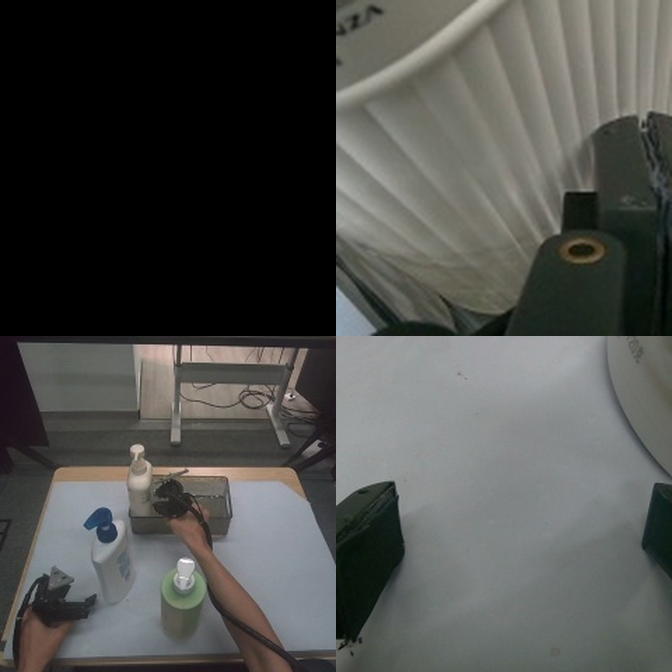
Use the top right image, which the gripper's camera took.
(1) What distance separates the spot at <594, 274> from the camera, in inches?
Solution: 2.6 in
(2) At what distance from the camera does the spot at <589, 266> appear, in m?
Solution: 0.067 m
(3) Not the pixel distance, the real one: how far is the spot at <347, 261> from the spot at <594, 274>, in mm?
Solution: 123 mm
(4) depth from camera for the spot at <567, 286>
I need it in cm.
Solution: 6.4 cm
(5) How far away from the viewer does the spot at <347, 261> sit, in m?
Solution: 0.174 m
